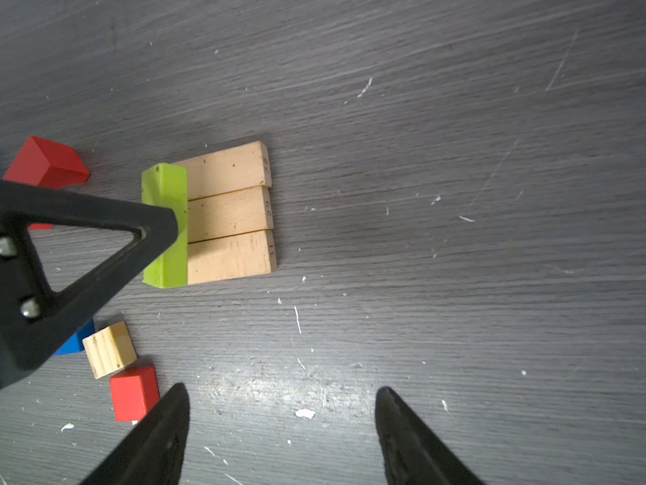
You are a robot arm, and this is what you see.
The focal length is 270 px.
Give the depth of the spot at (x=447, y=154) relative to the camera. (in meters)
Answer: 0.155
Judging from the image, how far is the spot at (x=537, y=422) from the spot at (x=362, y=296)? (in meters)
Answer: 0.104
Could you work out the distance between the spot at (x=244, y=310) and the spot at (x=216, y=333)? (in meters)
Answer: 0.027
